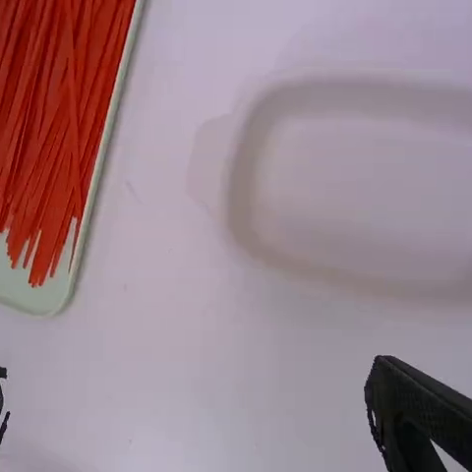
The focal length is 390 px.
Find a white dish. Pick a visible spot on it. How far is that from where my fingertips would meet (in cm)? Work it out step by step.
Where the fingertips would meet: at (186, 381), depth ≈ 9.5 cm
White dish: at (361, 186), depth ≈ 27.1 cm
Ahead = object depth − fingertip depth = 27.1 − 9.5 = 17.6 cm
Right of the fingertips ≈ 12.4 cm
Down from the fingertips ≈ -7.3 cm
Straight-line distance = √(ahead² + right² + down²) = √(17.6² + 12.4² + (-7.3)²) = 22.7 cm
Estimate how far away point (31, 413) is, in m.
0.35
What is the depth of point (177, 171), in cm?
31.3
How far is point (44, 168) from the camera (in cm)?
34.1
